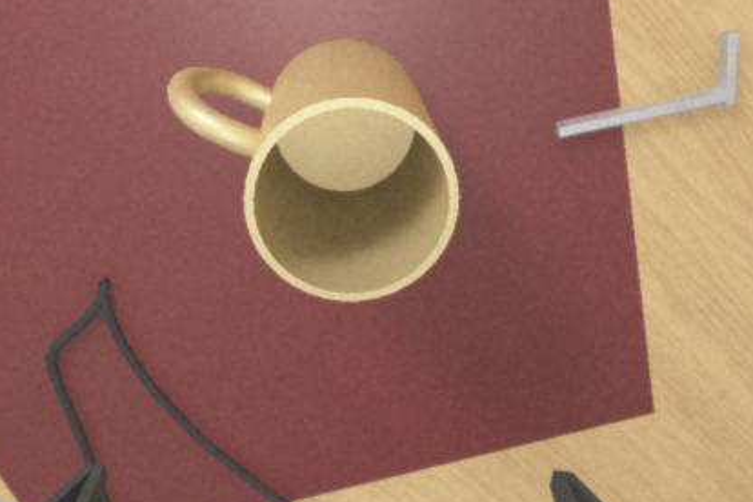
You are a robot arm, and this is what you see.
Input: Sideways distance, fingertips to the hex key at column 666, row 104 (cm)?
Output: right 15.1 centimeters
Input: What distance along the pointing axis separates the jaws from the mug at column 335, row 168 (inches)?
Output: 9.0 inches
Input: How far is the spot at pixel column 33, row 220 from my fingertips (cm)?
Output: 27.7 centimeters
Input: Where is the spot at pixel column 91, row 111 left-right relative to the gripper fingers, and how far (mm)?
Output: left 112 millimeters
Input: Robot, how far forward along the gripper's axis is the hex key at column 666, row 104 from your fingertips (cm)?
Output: 22.8 centimeters
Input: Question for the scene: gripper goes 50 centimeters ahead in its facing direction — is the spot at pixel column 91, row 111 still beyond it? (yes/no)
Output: no
